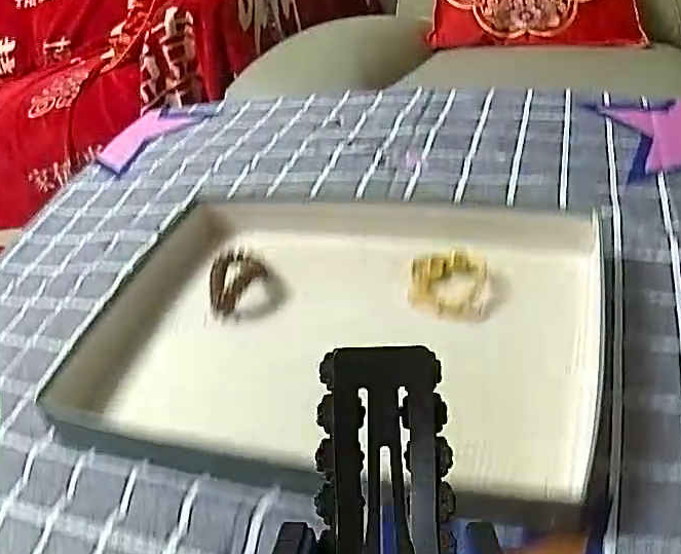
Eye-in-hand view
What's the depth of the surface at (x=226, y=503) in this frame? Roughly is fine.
approx. 11 in
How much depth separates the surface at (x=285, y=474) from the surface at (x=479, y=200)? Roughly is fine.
approx. 7 in
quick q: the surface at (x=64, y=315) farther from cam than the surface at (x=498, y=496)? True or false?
true
